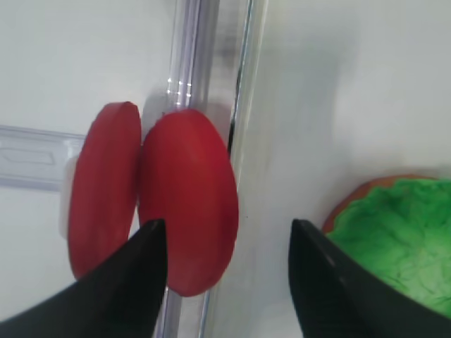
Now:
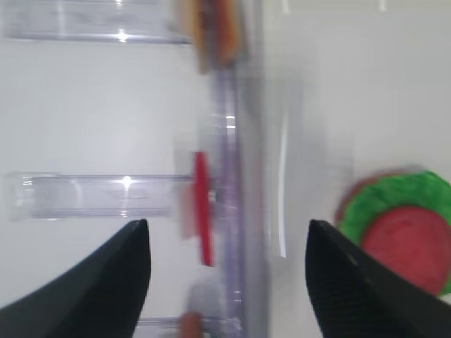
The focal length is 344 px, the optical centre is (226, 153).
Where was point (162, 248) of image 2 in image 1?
hidden
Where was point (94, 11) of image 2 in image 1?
out of view
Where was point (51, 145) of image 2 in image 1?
out of view
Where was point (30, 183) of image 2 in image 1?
out of view
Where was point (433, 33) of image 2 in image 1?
out of view
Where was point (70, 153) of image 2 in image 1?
out of view
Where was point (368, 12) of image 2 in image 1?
out of view
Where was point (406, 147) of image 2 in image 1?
out of view
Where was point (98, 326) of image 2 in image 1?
on the gripper
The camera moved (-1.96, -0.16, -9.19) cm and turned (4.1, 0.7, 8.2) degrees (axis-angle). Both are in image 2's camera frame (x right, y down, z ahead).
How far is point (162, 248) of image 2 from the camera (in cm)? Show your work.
Match in image 1: hidden, so can't triangulate
Estimated depth ~ 29.4 cm
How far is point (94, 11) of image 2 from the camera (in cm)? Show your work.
Match in image 1: out of view, so can't triangulate
Estimated depth ~ 26.6 cm
